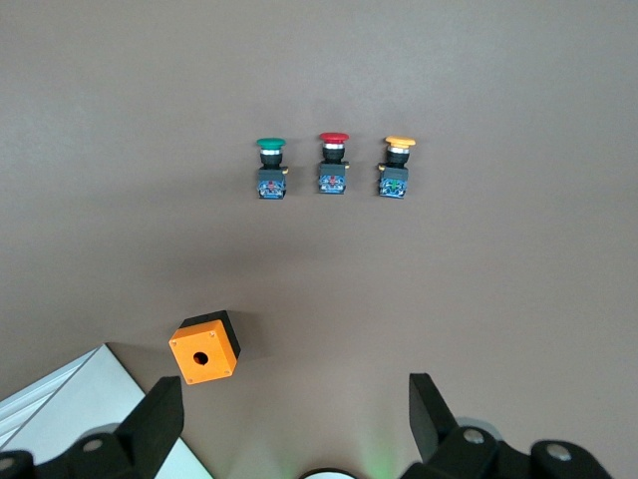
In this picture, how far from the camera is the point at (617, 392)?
631 mm
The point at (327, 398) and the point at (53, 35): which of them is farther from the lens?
the point at (327, 398)
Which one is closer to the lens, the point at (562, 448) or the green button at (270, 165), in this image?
the point at (562, 448)
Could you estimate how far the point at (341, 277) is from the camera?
580 mm
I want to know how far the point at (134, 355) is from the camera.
625 mm
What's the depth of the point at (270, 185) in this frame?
512 mm
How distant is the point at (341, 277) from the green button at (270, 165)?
196 mm
